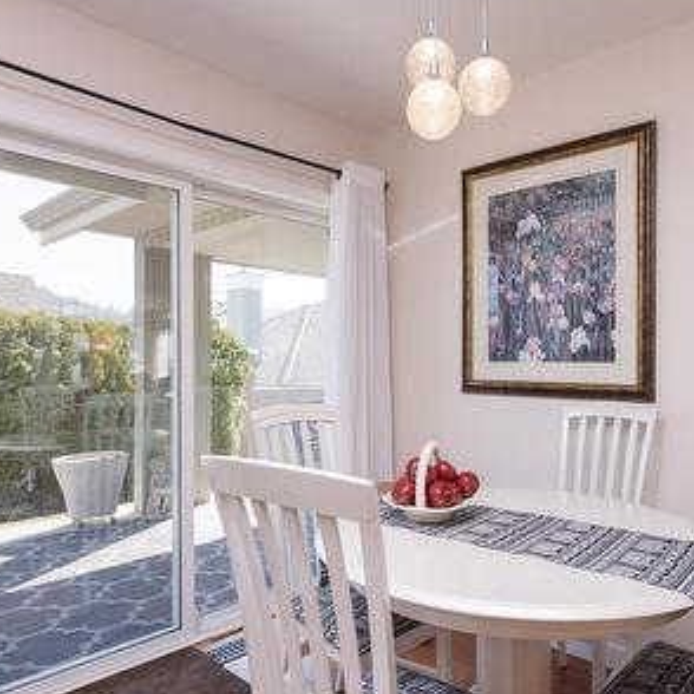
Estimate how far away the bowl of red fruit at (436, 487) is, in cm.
171.4
